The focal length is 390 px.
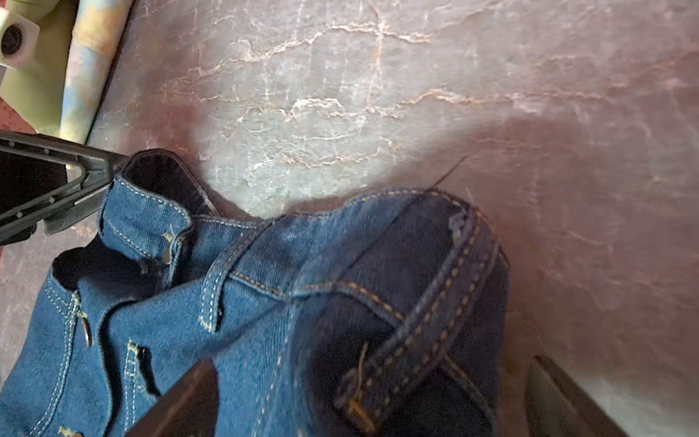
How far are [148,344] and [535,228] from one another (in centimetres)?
19.9

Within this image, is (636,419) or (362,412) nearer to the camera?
(362,412)

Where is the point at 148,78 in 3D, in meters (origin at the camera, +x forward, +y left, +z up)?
(0.346, 0.181, 0.119)

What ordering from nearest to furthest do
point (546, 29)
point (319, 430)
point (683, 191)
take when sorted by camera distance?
1. point (319, 430)
2. point (683, 191)
3. point (546, 29)

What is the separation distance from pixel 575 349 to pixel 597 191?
47mm

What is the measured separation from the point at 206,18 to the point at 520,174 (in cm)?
27.1

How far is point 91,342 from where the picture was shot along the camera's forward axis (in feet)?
0.821

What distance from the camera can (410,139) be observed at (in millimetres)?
171

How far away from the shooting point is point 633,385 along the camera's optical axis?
0.382 feet

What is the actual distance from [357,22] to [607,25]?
0.118 meters

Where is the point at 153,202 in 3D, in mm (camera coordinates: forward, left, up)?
(253, 124, 11)

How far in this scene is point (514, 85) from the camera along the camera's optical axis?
0.143 metres

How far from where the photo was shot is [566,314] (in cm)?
12.8

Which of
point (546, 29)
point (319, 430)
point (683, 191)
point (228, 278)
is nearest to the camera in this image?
point (319, 430)

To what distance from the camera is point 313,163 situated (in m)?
0.206

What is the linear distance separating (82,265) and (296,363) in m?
0.243

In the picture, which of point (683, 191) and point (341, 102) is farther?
point (341, 102)

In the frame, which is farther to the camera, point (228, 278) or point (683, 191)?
point (228, 278)

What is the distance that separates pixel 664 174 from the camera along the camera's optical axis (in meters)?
0.114

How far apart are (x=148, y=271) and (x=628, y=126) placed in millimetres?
261

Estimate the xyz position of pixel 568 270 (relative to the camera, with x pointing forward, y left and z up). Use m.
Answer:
(0.129, -0.072, -0.015)

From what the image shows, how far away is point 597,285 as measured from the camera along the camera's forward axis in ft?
0.404

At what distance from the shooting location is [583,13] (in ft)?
0.427
